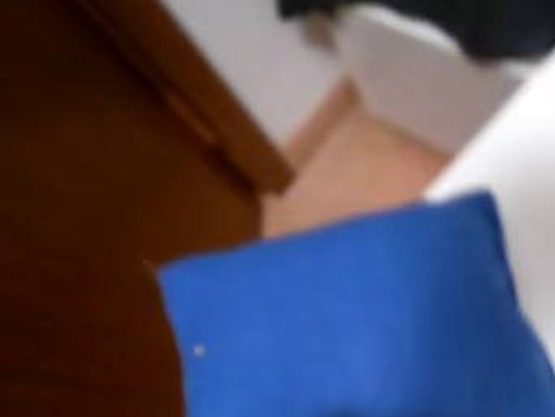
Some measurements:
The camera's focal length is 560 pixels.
Please report the distance between the lens and the spot at 476,281. Answer in a sentence.
The spot at 476,281 appears at a camera distance of 13.6 centimetres.
What's the straight distance from the bag near 380,396 over to the spot at 502,200? Answer in a sentence.
The direct distance between the bag near 380,396 and the spot at 502,200 works out to 6.0 centimetres.
Estimate the distance between the camera and the spot at 132,91. Answer in a sentence.
The depth of the spot at 132,91 is 63.0 centimetres.
depth from camera for the bag near 380,396
Answer in a sentence.
Seen from the camera, the bag near 380,396 lies at a depth of 13.3 centimetres.
Next: the spot at 481,245 or the spot at 52,258, which is closer to the camera? Answer in a sentence.
The nearer to the camera, of the spot at 481,245 and the spot at 52,258, is the spot at 481,245.
Which is the more distant of the spot at 502,200 and the spot at 211,208? Answer in a sentence.
Of the pair the spot at 502,200 and the spot at 211,208, the one farther out is the spot at 211,208.
Can you tell how far the spot at 156,23 is from the camera? Answer in a sentence.
The spot at 156,23 appears at a camera distance of 61.3 centimetres.
